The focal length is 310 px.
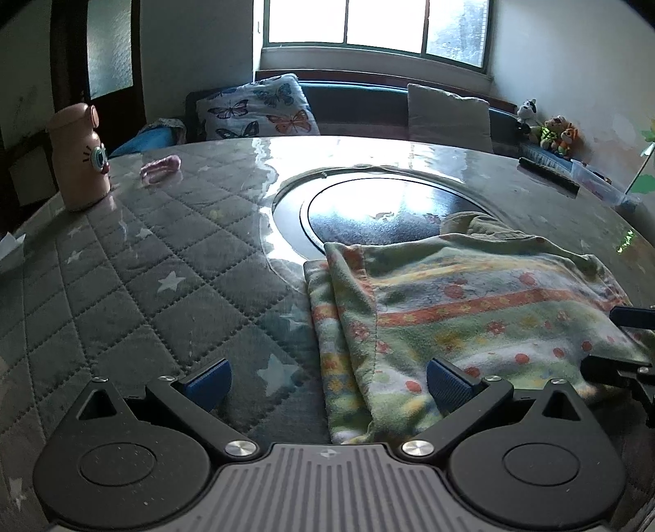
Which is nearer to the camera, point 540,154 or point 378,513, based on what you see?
point 378,513

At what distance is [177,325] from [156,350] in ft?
0.08

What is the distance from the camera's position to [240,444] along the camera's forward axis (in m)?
0.06

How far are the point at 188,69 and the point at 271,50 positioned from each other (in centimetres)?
82.7

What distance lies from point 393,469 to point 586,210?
2.141 ft

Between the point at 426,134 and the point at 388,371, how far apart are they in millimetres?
1923

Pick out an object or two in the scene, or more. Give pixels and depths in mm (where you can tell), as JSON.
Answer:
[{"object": "pink character bottle", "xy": [77, 155]}, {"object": "quilted star cloth", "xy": [143, 286], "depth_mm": 213}]

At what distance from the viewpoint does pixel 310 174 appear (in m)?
0.40

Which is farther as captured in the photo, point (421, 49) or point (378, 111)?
point (421, 49)

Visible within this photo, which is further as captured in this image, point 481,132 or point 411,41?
point 411,41

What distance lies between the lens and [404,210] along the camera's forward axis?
0.34 metres

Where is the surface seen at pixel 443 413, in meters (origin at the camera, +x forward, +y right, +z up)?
(0.120, 0.050, -0.056)

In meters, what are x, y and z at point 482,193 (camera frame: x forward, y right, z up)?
(0.399, 0.227, 0.140)

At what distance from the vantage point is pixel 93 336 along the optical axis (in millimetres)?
170

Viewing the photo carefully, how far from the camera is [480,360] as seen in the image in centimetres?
15.0

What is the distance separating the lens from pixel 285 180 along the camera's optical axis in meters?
0.38

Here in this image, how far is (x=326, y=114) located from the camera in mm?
1673

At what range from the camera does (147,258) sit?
0.24 m
